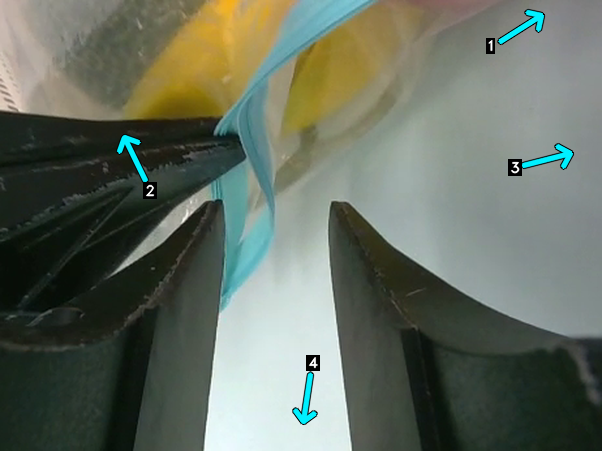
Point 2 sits 148 millimeters from the camera.
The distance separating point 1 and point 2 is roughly 147 millimeters.
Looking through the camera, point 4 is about 245 millimeters away.
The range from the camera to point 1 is 180 millimeters.
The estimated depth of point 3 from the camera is 170 millimeters.
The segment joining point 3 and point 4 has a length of 162 millimeters.
